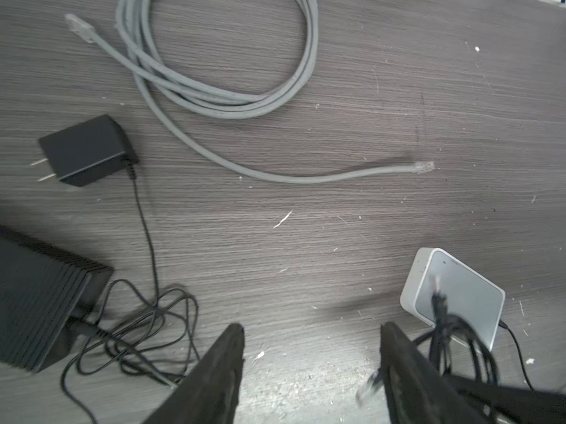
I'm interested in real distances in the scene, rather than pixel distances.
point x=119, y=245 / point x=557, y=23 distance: 0.683 m
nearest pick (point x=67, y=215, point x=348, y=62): Point x=67, y=215
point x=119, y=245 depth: 0.219 m
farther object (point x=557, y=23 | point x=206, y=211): Point x=557, y=23
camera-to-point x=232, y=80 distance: 0.247 m
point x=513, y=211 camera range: 0.278 m
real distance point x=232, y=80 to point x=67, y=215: 0.181 m
